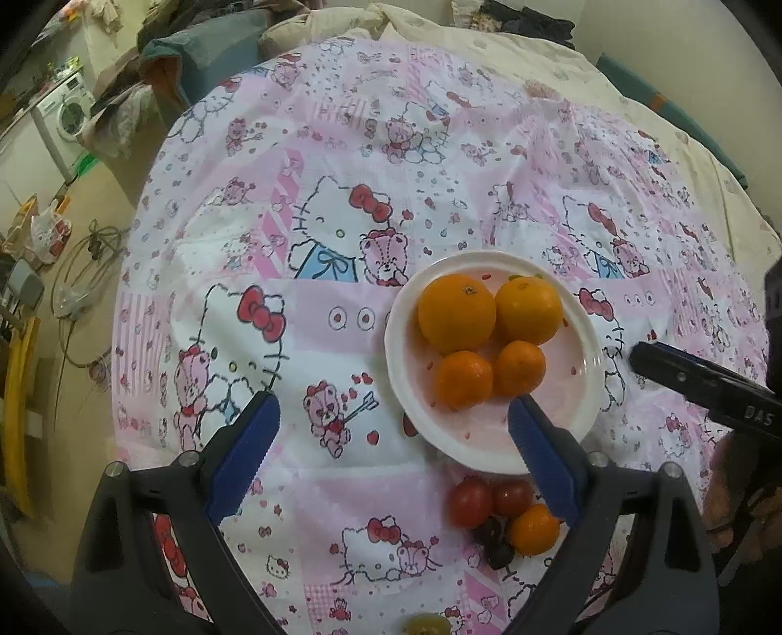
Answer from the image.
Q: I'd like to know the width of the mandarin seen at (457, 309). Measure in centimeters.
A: 6.0 cm.
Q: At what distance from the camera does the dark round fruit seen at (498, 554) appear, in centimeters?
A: 15.8 cm.
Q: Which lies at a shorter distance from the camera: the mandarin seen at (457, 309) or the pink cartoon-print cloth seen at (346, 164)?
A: The mandarin.
